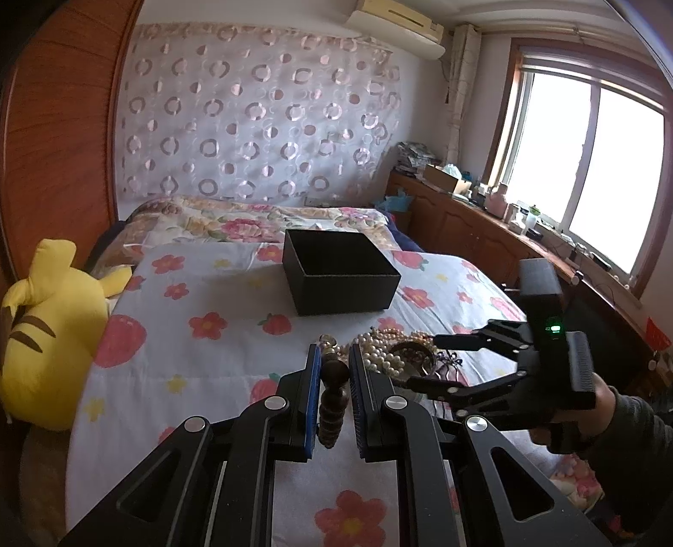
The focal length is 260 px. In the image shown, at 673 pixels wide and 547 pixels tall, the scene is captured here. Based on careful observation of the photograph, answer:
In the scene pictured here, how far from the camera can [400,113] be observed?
1.983m

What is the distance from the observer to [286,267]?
0.374 m

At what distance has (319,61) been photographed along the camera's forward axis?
154.6 cm

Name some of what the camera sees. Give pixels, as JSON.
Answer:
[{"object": "yellow striped plush toy", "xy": [45, 330]}]

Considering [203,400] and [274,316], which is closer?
[203,400]

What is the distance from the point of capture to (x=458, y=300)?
0.420m

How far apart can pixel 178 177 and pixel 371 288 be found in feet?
6.583

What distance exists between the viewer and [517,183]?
1649 mm

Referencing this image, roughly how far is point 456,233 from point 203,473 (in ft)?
6.070

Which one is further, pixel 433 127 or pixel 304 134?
pixel 433 127

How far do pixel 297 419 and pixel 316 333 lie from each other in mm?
219

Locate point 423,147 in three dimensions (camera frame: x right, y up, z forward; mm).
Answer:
(821, 1197, 2192)

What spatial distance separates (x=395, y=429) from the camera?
0.221 ft

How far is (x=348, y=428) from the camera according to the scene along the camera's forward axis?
0.196 metres

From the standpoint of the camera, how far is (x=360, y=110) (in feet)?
6.125

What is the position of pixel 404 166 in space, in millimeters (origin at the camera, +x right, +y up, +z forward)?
(611, 973, 2183)

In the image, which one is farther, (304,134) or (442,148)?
(442,148)

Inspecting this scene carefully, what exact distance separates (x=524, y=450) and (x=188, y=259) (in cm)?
51.7
